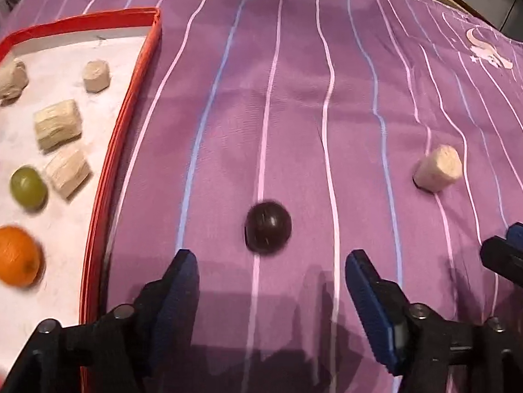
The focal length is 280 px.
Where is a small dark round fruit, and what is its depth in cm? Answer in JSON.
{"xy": [268, 222], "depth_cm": 13.8}
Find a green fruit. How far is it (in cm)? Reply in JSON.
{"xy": [27, 188], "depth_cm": 12.4}
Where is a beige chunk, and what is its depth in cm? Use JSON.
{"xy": [58, 122], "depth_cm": 14.7}
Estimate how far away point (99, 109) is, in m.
0.180
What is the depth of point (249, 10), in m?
0.262
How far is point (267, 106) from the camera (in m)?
0.195
